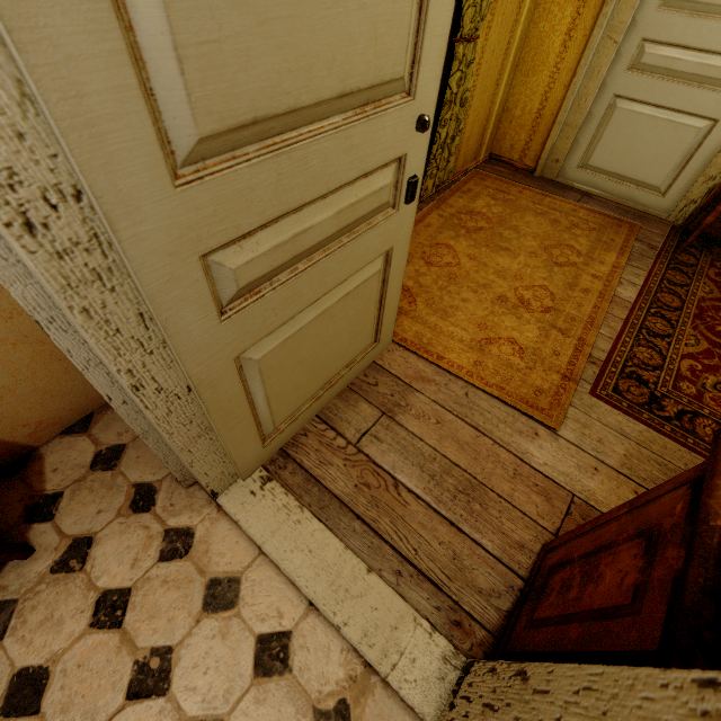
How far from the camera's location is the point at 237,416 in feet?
4.20

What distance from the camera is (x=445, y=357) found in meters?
2.14

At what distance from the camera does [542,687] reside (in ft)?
2.44

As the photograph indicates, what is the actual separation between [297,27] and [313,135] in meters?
0.21

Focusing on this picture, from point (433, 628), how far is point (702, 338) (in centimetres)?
253

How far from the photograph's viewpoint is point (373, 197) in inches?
48.3

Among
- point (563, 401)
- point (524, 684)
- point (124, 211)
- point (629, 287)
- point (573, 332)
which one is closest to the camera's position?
point (124, 211)

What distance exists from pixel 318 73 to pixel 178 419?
98 cm

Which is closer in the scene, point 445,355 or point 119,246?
point 119,246

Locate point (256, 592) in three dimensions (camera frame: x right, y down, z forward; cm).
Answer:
(-40, 88, 137)

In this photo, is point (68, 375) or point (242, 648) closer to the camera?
point (242, 648)

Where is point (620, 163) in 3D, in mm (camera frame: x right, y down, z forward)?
(2455, -1859, 3408)

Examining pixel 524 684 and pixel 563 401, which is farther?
pixel 563 401

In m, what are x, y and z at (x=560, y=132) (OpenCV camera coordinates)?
(1.95, -2.22, 3.52)

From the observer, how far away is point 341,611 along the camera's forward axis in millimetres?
1325

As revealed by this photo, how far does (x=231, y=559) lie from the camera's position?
4.71ft

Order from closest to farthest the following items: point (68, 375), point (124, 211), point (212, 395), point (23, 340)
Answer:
point (124, 211) < point (212, 395) < point (23, 340) < point (68, 375)

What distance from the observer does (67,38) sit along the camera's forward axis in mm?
482

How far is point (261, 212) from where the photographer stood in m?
0.89

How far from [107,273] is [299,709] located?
142cm

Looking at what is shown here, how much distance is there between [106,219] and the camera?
63cm

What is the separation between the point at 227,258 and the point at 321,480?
1.12 meters

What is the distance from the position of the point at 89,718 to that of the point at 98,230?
1.50 m
